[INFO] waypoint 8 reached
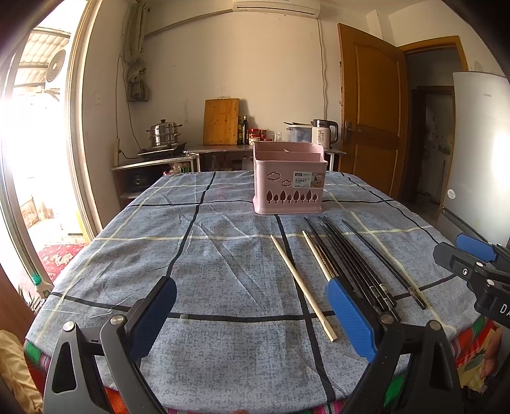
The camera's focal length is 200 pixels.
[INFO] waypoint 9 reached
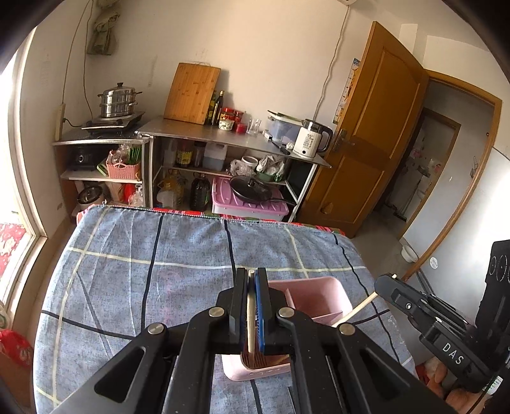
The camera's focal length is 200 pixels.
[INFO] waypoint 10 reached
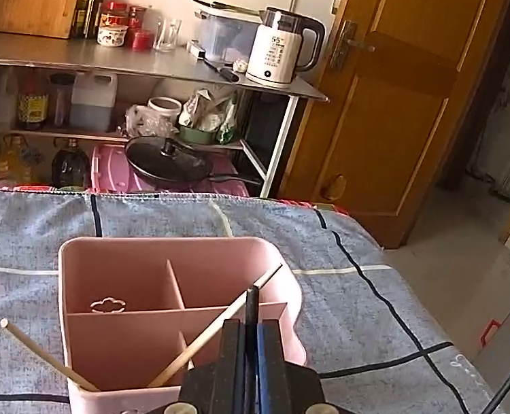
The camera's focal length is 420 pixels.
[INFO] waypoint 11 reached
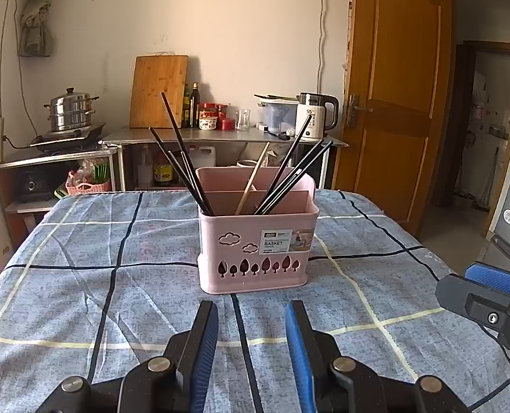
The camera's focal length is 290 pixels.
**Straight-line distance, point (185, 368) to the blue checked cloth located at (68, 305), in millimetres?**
About 322 millimeters.

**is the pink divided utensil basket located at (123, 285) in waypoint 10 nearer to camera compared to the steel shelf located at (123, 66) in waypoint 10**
Yes.

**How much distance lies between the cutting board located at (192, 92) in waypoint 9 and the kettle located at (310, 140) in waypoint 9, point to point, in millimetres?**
About 863 millimeters.

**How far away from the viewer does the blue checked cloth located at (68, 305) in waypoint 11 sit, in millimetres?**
About 299 millimeters.

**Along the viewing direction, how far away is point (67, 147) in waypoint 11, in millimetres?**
About 1157 millimeters.

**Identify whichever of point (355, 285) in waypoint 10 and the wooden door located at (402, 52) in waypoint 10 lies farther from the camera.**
The wooden door located at (402, 52) in waypoint 10.

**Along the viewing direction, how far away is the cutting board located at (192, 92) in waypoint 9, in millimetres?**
About 1080 millimeters.

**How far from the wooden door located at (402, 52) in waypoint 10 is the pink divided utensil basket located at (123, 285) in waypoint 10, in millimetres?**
About 1485 millimeters.

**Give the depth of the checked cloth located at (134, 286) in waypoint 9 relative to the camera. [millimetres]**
About 287 millimeters.

